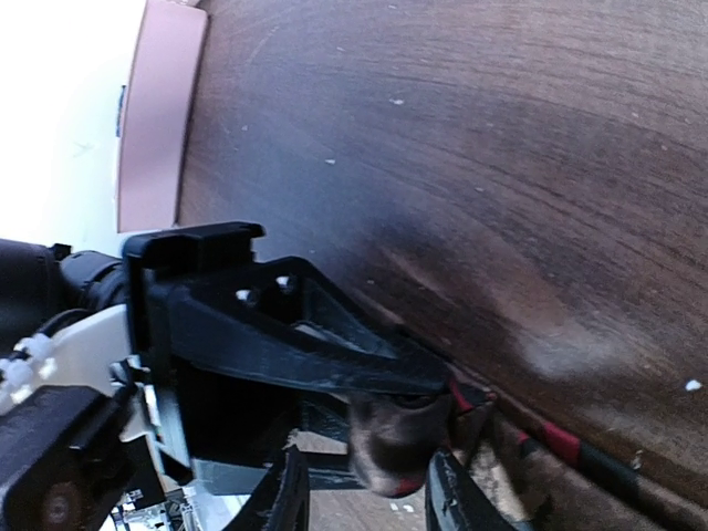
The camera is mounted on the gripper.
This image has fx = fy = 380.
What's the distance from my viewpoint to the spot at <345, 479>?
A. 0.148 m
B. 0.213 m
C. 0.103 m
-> C.
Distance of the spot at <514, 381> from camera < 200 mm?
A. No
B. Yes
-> B.
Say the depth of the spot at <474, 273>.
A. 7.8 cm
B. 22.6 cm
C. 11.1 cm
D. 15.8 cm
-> C.
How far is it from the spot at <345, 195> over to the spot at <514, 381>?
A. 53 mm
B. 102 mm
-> B.
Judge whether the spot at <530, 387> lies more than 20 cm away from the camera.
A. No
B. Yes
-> A.
